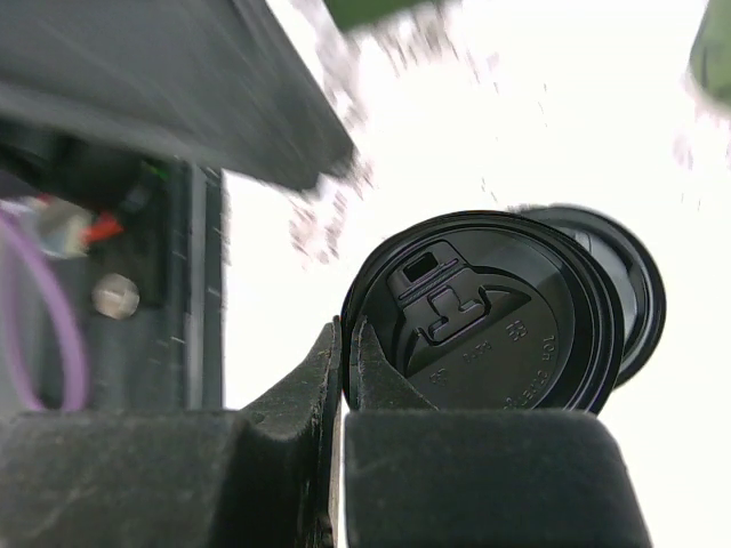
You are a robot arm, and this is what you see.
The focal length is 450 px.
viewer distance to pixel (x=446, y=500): 3 cm
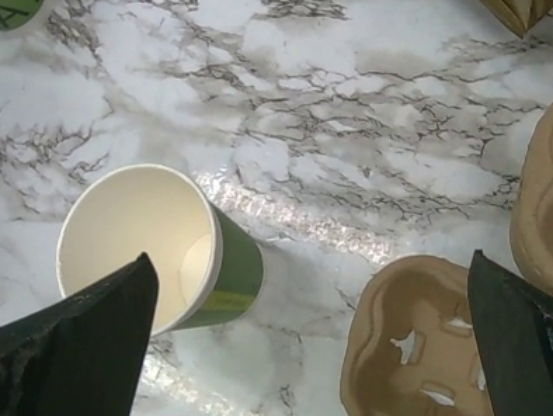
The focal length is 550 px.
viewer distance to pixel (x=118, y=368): 13 cm
